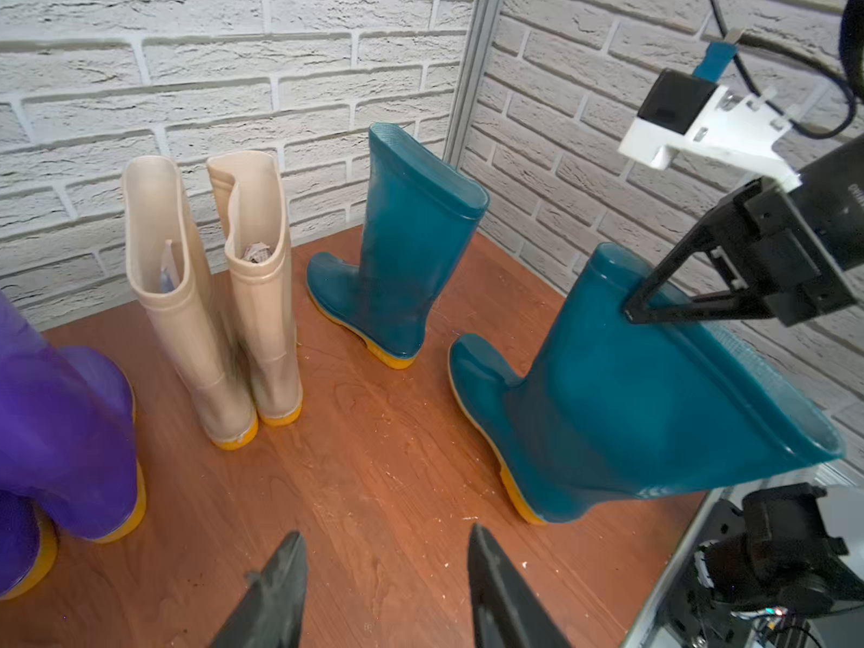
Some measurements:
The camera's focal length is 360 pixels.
- forward gap from the jaw tips along the tool axis to the purple boot seen at 14,410 (mm): 107
- fingertip distance (the beige boot seen at 183,311) (mm): 218
- the purple boot seen at 14,410 left-right relation to gripper: left
